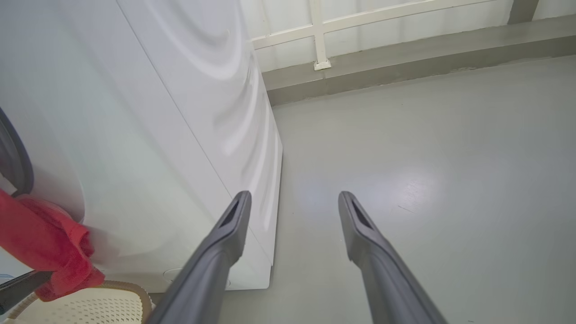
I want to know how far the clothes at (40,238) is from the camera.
Looks like 23.8 cm.

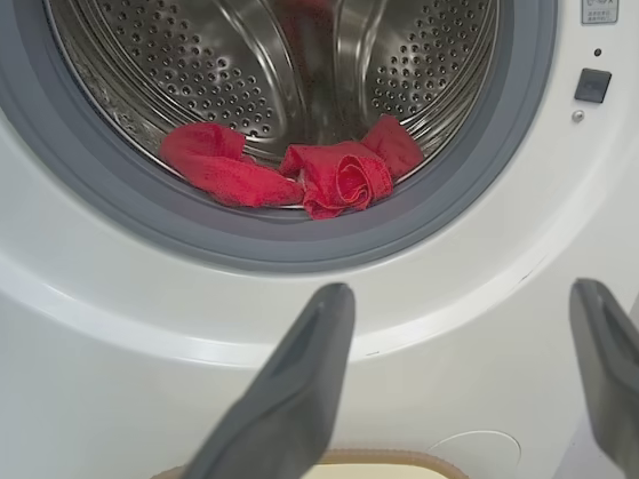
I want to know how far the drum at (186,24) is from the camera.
Looks like 69.3 cm.

